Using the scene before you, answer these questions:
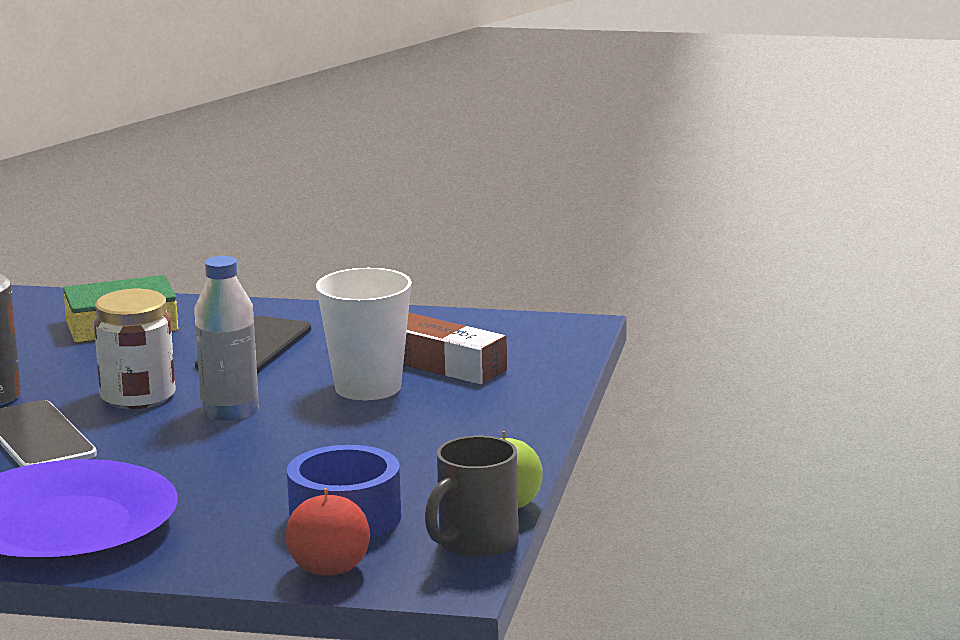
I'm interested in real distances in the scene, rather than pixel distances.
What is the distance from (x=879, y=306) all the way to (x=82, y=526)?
9.020ft

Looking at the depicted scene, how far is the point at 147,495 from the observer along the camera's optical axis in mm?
2182

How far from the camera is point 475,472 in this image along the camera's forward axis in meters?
2.05

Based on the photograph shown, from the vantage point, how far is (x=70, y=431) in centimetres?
233.1

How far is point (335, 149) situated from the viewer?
569.4 centimetres

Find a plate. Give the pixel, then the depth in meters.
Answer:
[79, 506], 2.184 meters

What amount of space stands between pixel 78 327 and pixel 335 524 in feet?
2.08

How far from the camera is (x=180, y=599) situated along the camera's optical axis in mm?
2028

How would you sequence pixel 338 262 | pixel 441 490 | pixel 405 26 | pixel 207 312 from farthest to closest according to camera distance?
1. pixel 405 26
2. pixel 338 262
3. pixel 207 312
4. pixel 441 490

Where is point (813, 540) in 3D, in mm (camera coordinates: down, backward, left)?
(331, -3736, -501)

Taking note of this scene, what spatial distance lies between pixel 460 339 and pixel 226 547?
429mm

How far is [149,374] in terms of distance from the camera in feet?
7.83

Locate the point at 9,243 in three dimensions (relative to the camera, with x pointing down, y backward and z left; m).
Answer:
(-0.158, -5.121, 0.970)

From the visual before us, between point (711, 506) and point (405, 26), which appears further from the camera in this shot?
point (405, 26)

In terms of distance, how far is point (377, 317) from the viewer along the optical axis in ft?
7.76

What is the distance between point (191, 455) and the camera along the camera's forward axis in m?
2.29

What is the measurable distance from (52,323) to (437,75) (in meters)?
3.72

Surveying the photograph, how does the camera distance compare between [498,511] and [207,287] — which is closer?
[498,511]

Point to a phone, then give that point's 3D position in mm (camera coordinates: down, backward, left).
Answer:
[41, 434], at (107, -2326, 410)
